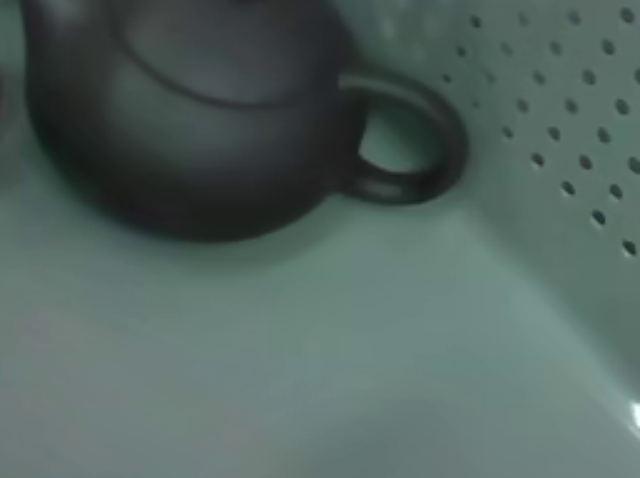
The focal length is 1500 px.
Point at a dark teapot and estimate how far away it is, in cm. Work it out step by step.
Position in the image: (202, 90)
Edges: (28, 100), (378, 69)
Span in pixels = sqrt((378 - 28)**2 + (100 - 69)**2) = 351 px
True span ~ 8.3 cm
Depth = focal length * true span / span in pixels = 1500 * 8.3 / 351 = 35.5 cm
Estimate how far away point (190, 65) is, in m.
0.337
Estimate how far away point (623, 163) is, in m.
0.342
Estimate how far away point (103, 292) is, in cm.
34.9
